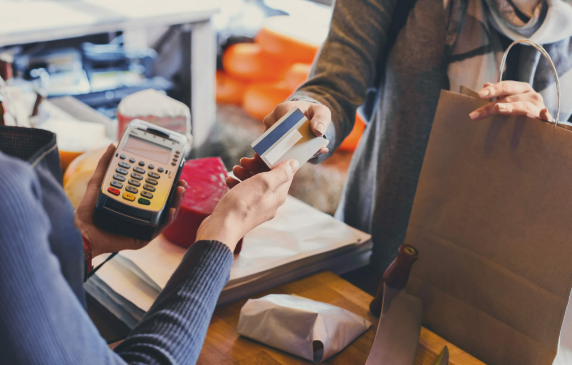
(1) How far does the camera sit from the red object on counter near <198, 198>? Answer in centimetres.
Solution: 79.5 centimetres
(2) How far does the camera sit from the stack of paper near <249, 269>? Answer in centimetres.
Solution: 76.9 centimetres
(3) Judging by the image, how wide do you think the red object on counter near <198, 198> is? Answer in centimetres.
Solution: 12.9 centimetres
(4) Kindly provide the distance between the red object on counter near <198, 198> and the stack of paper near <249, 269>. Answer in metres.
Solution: 0.119 metres
